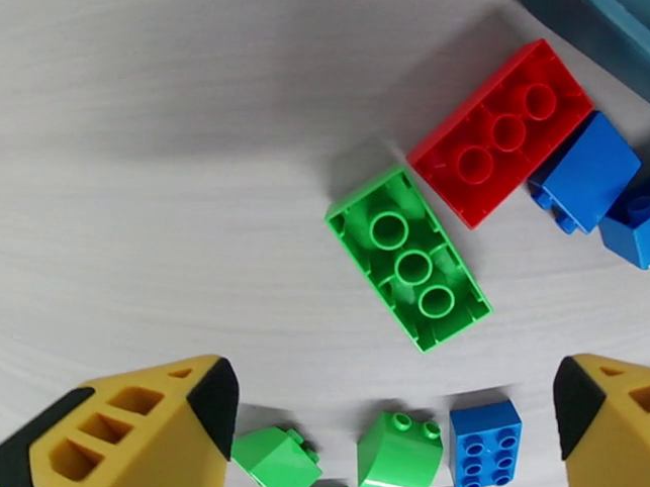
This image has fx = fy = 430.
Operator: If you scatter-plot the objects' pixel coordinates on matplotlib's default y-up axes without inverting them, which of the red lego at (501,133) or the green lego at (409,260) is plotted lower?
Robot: the red lego
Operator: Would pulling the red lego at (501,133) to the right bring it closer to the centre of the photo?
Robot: no
